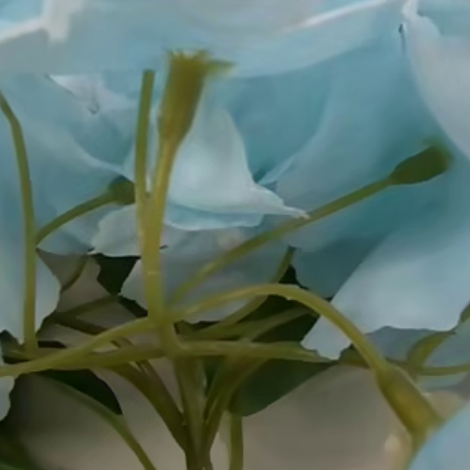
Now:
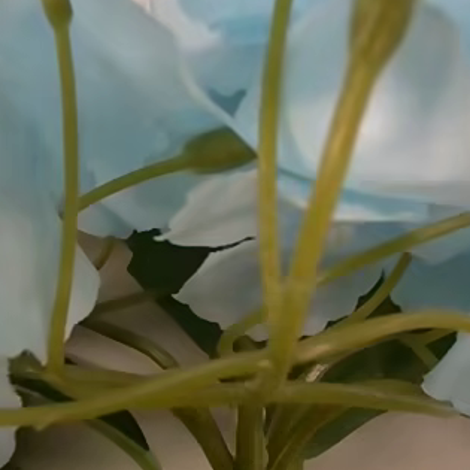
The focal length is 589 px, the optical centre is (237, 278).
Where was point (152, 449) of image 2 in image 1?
[123, 415]
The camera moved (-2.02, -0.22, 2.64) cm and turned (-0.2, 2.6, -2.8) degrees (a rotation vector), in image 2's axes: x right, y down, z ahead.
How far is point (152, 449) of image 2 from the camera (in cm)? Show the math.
Match in image 1: (123, 415)
Lens distortion: small
Corrected for the turn = (123, 415) rotated by (0.2, -2.6, 2.8) degrees = (89, 408)
Shift in x = 89 − 152 = -63 px
Pixels from centre = 89 − 237 = -148 px
Depth = (focal length × move right − pixels from centre × move ahead) / shift = (589 × (-2.02) − (-148) × 2.64) / (-63) = (-1189.78 − (-390.72)) / (-63) = -799.06 / (-63) = 12.7 cm
